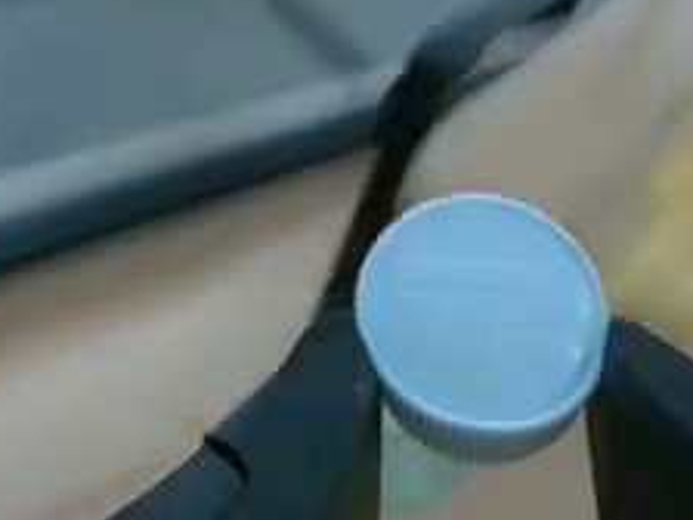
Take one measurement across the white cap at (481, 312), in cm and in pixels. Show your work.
Physical span ≈ 2.7 cm
Opposite edges: (435, 200), (537, 446)
Span in the image = √((537 - 435)² + (446 - 200)²) = 266 px
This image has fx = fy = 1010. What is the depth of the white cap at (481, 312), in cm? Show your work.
Depth = focal length × physical span / span in the image = 1010 × 2.7 / 266 = 10.3 cm
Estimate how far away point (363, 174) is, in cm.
44.6
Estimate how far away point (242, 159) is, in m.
0.415
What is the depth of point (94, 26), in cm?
190.4
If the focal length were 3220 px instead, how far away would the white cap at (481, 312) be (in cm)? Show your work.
Depth = focal length × physical span / span in the image = 3220 × 2.7 / 266 = 32.7 cm
